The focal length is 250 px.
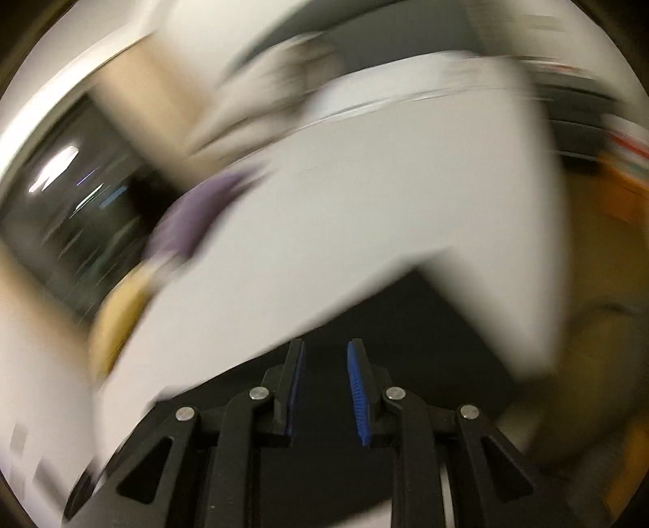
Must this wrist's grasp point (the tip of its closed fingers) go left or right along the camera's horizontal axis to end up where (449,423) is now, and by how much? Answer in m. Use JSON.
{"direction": "right", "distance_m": 0.040}

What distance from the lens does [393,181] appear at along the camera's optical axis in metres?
0.384

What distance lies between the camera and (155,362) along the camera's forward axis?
465 millimetres

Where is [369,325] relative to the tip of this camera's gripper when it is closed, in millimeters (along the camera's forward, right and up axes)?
(109, 43, -5)

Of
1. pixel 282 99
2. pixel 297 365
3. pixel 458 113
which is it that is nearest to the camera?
pixel 297 365

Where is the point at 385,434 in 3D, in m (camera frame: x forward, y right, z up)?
(0.065, 0.019, -0.047)

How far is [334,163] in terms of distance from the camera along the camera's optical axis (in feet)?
1.863

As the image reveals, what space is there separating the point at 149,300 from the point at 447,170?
3.181 feet

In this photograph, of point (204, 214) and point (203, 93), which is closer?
point (204, 214)

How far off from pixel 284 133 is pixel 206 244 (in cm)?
80.6

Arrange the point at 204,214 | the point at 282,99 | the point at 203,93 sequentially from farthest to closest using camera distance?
the point at 203,93, the point at 282,99, the point at 204,214

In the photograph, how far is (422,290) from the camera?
0.235 meters

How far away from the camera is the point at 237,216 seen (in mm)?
701

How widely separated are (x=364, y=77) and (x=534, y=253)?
1080 millimetres

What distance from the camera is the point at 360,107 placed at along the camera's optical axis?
79.4 centimetres

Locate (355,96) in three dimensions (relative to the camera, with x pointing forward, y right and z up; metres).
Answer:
(0.827, 0.132, 0.772)

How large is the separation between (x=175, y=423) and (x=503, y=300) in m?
0.240

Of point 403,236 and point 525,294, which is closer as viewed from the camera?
point 525,294

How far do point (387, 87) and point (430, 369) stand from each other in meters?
0.977

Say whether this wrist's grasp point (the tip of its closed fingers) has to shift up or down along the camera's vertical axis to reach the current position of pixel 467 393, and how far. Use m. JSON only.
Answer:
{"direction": "down", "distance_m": 0.048}

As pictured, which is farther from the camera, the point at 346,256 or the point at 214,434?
the point at 346,256

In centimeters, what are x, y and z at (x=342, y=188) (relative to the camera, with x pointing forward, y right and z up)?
(45.7, 3.5, 18.0)

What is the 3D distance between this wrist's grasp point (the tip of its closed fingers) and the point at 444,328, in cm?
12.5

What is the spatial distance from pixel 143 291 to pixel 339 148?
30.46 inches

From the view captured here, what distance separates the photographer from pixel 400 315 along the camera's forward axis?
0.758 feet

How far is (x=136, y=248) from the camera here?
7.122 ft

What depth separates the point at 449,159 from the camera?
0.342 m
